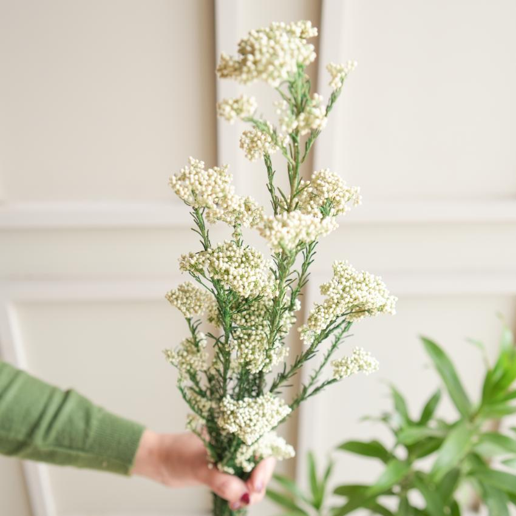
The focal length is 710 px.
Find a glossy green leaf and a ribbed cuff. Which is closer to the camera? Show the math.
Glossy green leaf: at (448, 376), depth: about 117.4 cm
Ribbed cuff: at (113, 444), depth: about 102.6 cm
Depths: 102.6 < 117.4
Closer to the camera: ribbed cuff
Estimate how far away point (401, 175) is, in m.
1.173
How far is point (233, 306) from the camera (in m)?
0.778
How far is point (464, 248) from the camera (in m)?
1.236
